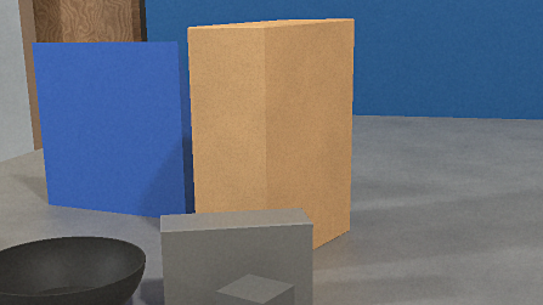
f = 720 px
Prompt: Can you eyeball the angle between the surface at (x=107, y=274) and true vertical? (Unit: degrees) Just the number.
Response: 39

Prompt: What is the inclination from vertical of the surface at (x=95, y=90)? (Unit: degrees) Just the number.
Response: 0

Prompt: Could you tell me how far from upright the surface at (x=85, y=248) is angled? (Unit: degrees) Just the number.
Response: 17

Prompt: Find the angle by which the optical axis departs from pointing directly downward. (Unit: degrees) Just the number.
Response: 78

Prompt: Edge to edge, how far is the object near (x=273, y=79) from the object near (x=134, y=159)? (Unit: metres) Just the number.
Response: 0.059

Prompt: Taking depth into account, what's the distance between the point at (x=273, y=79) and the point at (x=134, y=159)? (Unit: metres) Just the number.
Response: 0.174

